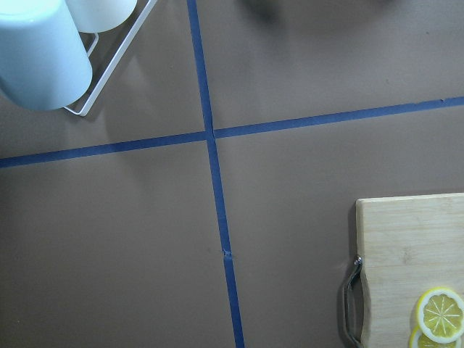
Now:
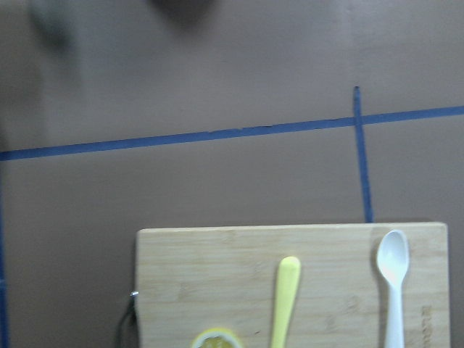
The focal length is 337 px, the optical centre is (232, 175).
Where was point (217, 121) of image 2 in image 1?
[422, 91]
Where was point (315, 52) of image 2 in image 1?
out of view
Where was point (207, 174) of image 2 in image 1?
[415, 143]
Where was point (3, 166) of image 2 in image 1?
[220, 144]
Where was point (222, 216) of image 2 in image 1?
[430, 183]
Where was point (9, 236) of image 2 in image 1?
[230, 211]
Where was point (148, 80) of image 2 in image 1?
[355, 53]
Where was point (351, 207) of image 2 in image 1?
out of view
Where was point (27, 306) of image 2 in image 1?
[252, 276]
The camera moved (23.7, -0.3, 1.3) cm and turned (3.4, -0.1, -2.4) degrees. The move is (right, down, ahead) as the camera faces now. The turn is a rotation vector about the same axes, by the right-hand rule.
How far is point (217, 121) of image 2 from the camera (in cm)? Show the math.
In image 1: (422, 91)
Lens distortion: small
Without the rotation = (422, 91) rotated by (-3.4, 0.1, 2.4) degrees = (423, 120)
Parallax in x = 423 - 217 = 206 px
Pixels from centre = 423 - 232 = 191 px
Depth = (focal length * move right - pixels from centre * move ahead) / parallax = (337 * 23.7 - 191 * 1.3) / 206 = (7986.9 - 248.3) / 206 = 7738.6 / 206 = 37.6 cm
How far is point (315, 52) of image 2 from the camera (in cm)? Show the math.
In image 1: out of view, so can't triangulate
Depth: about 38.1 cm
